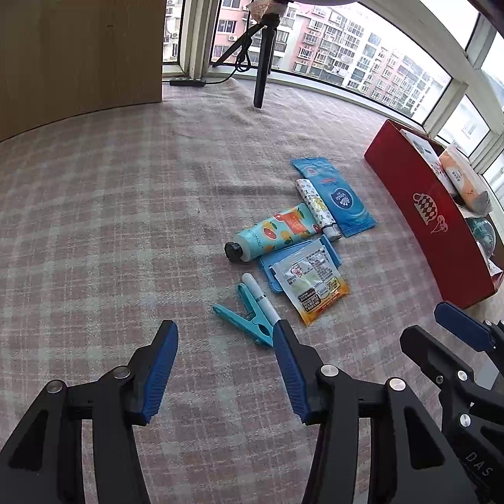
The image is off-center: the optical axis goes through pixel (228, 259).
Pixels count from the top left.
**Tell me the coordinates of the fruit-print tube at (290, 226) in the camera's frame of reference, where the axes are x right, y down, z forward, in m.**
(0.062, -0.034, 0.222)

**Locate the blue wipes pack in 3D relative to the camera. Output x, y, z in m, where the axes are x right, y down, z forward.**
(0.144, -0.075, 0.264)

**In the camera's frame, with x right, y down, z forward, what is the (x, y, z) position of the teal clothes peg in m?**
(0.025, 0.050, 0.176)

